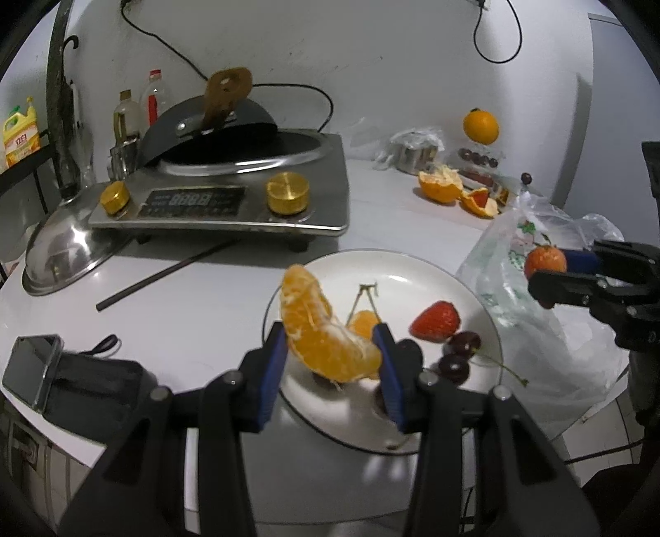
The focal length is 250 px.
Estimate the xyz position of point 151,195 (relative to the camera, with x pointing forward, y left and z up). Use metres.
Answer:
(0.232, 0.205, 0.083)

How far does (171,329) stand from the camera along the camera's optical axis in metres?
0.189

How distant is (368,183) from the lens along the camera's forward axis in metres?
0.490

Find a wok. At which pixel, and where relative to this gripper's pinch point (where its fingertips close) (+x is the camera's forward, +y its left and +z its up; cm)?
(252,141), offset (20.6, 11.5, 22.3)

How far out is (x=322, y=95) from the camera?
52.6 centimetres

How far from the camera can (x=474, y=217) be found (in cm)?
42.2

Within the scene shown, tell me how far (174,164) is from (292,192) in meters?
0.202

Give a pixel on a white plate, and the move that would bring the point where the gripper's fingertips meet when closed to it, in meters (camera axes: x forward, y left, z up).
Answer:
[413, 269], offset (0.105, -0.082, 0.033)

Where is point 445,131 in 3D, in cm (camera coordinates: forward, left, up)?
(59.5, -33.7, 38.9)

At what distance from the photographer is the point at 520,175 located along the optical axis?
2.212 ft

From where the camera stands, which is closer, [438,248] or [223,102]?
[223,102]

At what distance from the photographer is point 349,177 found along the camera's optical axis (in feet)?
1.673

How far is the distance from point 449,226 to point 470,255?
0.460ft

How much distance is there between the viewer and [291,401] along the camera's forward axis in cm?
12.6

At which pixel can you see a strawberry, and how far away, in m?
[435, 322], 0.181 m

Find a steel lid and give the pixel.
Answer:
(66, 248)

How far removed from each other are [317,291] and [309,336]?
0.80 inches

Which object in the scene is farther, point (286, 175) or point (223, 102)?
point (286, 175)

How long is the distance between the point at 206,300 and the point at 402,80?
66.8 centimetres

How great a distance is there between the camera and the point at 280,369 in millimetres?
100

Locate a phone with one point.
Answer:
[29,372]

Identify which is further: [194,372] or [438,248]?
[438,248]

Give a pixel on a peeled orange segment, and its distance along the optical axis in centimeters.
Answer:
(320, 331), 10.8 centimeters
